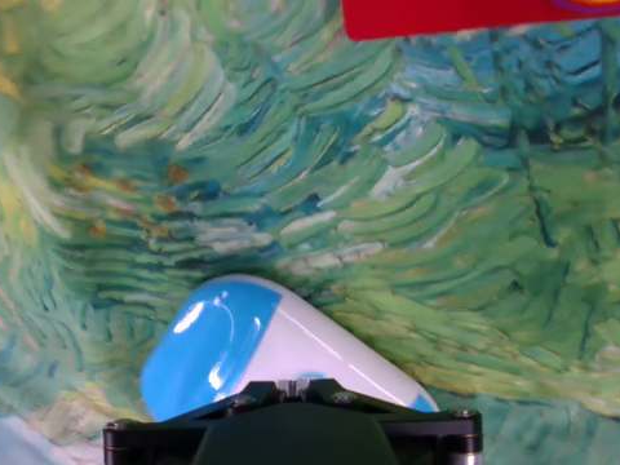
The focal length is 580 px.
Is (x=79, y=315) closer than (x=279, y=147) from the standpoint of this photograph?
No

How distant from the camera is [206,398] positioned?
13.65 inches

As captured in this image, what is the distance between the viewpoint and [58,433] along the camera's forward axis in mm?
476

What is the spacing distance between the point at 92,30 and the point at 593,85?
0.223 m

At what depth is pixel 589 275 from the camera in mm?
266

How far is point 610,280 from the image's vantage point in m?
0.265

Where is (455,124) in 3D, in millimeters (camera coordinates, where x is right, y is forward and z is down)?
(62, 251, -46)

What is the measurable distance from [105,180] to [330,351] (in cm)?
15.7

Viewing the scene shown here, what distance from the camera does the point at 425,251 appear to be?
0.286 metres

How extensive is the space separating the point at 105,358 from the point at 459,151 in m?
0.283

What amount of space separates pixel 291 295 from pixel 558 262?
132mm

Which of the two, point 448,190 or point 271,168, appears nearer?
point 448,190

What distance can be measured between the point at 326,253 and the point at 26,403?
0.319 meters

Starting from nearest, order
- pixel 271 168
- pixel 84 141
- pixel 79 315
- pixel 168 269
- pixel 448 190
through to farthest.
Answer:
pixel 448 190 → pixel 271 168 → pixel 84 141 → pixel 168 269 → pixel 79 315

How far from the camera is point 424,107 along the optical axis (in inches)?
9.89

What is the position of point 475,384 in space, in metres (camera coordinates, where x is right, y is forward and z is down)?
(0.090, 0.317, 0.082)

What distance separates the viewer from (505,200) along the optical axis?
26.1 cm

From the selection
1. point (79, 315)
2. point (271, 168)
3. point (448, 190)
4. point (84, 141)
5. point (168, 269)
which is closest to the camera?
point (448, 190)

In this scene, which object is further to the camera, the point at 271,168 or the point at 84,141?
the point at 84,141

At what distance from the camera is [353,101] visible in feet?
0.852

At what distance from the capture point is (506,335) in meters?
0.295

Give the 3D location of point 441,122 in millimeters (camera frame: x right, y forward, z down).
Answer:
(56, 252, -47)

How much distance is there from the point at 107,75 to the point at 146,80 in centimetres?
2.2
